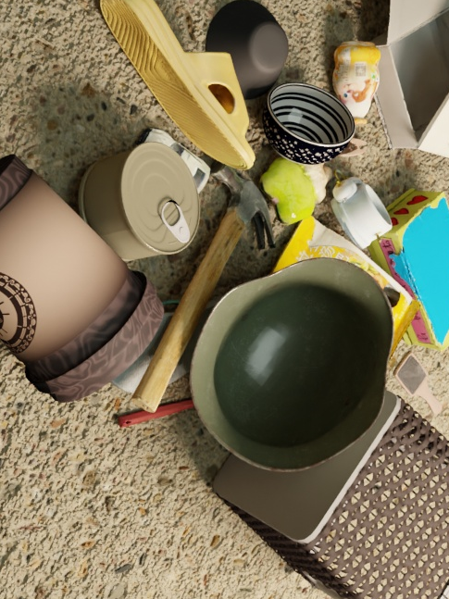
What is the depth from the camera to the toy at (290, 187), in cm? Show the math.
Edge pixels: (259, 179), (329, 179)
True size across the view ≈ 9.5 cm
Apparent size = 329 - 259 = 70 px
Focal length ≈ 850 px
Depth = focal length * true size / apparent size = 850 * 9.5 / 70 = 115.4 cm
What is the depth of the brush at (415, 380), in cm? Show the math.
Edge pixels: (400, 361), (441, 412)
True size across the view ≈ 10.5 cm
Apparent size = sqrt((441 - 400)^2 + (412 - 361)^2) = 65 px
Depth = focal length * true size / apparent size = 850 * 10.5 / 65 = 137.3 cm
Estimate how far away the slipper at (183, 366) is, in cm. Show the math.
Edge pixels: (176, 301), (118, 389)
True size across the view ≈ 13.3 cm
Apparent size = sqrt((176 - 118)^2 + (389 - 301)^2) = 105 px
Depth = focal length * true size / apparent size = 850 * 13.3 / 105 = 107.7 cm
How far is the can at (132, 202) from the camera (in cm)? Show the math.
Edge pixels: (78, 202), (200, 202)
True size across the view ≈ 14.0 cm
Apparent size = 200 - 78 = 122 px
Depth = focal length * true size / apparent size = 850 * 14.0 / 122 = 97.5 cm
